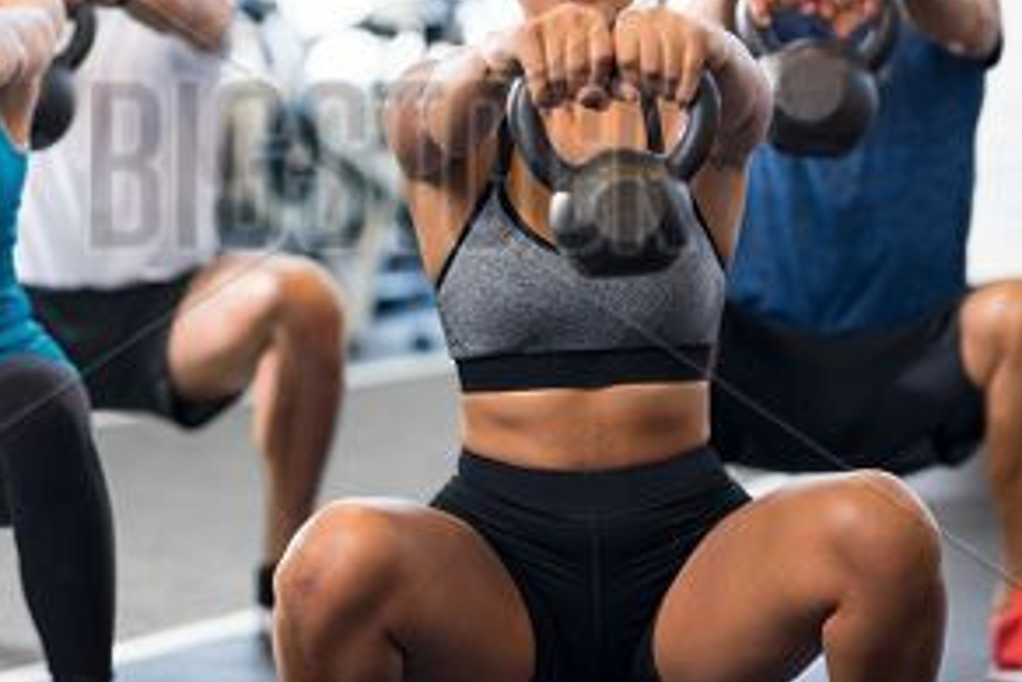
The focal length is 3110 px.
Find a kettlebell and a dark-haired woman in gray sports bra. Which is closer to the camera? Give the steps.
Kettlebell: pixel (621, 187), depth ~ 297.0 cm
Dark-haired woman in gray sports bra: pixel (593, 375), depth ~ 333.9 cm
Comparison: 297.0 < 333.9
Answer: kettlebell
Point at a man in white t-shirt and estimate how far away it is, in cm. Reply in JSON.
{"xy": [145, 229], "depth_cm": 429.7}
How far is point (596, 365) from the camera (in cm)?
333.3
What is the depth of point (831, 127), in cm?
352.3
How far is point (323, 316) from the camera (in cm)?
432.8
